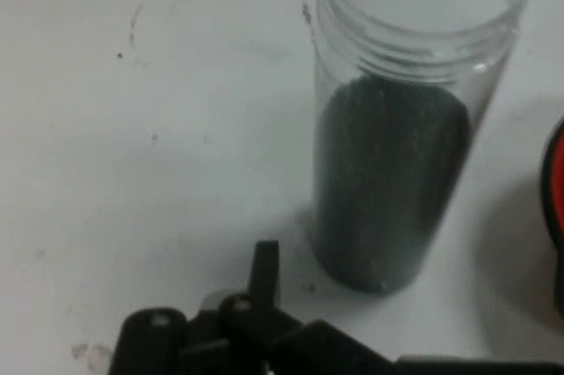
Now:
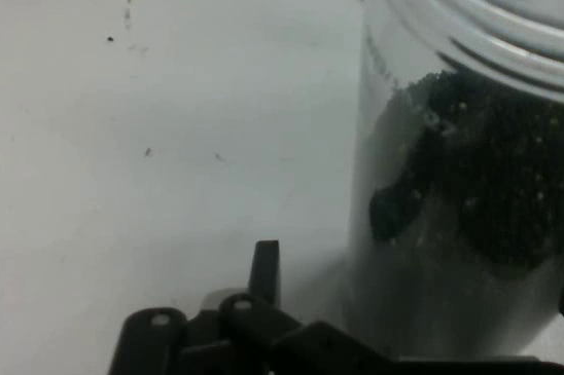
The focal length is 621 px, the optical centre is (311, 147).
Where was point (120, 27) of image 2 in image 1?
[127, 46]
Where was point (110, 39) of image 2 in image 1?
[119, 55]
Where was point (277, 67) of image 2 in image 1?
[247, 73]
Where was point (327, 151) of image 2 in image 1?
[286, 131]
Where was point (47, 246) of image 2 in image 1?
[87, 201]
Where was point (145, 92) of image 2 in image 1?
[150, 93]
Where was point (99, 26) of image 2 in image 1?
[111, 45]
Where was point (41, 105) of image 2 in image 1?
[72, 104]
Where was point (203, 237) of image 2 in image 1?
[199, 193]
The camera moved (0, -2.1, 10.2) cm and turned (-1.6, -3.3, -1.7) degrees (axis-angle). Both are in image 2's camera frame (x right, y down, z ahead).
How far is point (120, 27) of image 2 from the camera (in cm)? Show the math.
Same point in image 1: (127, 46)
Lens distortion: small
Without the rotation = (127, 46) rotated by (1.6, 3.3, 1.7) degrees = (168, 25)
Shift in x = 168 − 120 = 48 px
Pixels from centre = 168 − 311 = -143 px
Depth = (focal length × move right − pixels from centre × move ahead) ÷ shift = (621 × 0 − (-143) × 10.2) ÷ 48 = (0 − (-1458.6)) ÷ 48 = 1458.6 ÷ 48 = 30.4 cm
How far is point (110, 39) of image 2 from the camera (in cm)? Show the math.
Same point in image 1: (119, 55)
Lens distortion: small
Without the rotation = (119, 55) rotated by (1.6, 3.3, 1.7) degrees = (160, 34)
Shift in x = 160 − 110 = 50 px
Pixels from centre = 160 − 311 = -151 px
Depth = (focal length × move right − pixels from centre × move ahead) ÷ shift = (621 × 0 − (-151) × 10.2) ÷ 50 = (0 − (-1540.2)) ÷ 50 = 1540.2 ÷ 50 = 30.8 cm
